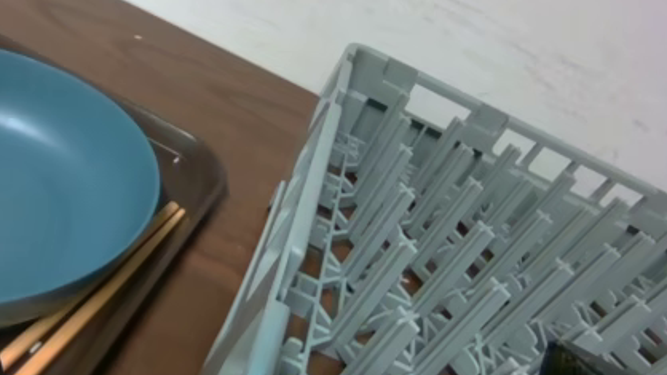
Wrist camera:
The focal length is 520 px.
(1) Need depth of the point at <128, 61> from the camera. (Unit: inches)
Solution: Close to 18.5 inches.
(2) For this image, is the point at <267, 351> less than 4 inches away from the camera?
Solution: No
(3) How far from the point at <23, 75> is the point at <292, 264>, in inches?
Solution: I get 9.2 inches.
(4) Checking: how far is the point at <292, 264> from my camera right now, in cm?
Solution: Maybe 20.0 centimetres.
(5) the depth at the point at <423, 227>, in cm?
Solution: Around 43.5 centimetres.
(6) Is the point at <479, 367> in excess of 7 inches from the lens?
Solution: Yes
